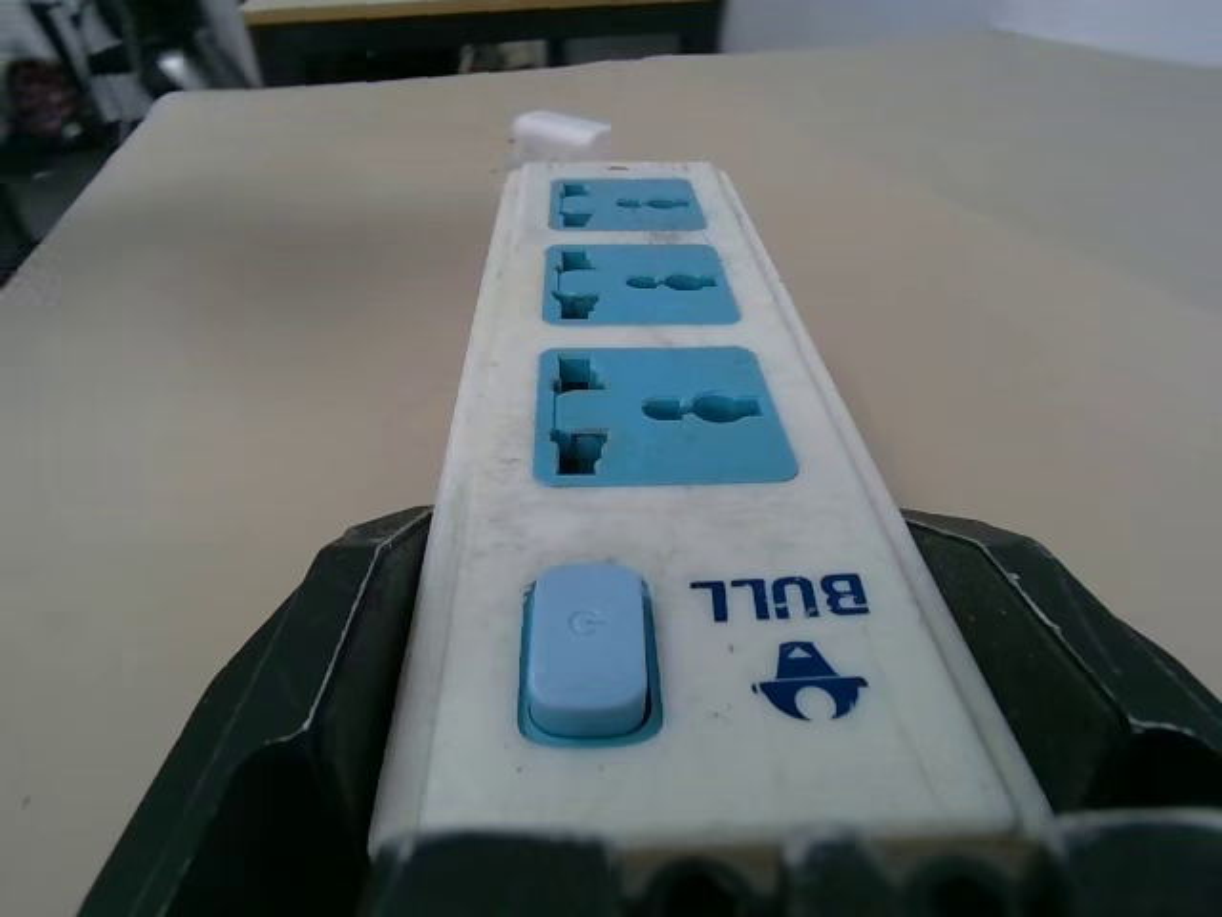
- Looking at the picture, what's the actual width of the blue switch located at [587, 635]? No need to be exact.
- About 0.01 m across.
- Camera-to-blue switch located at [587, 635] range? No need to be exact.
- Looks like 0.07 m.
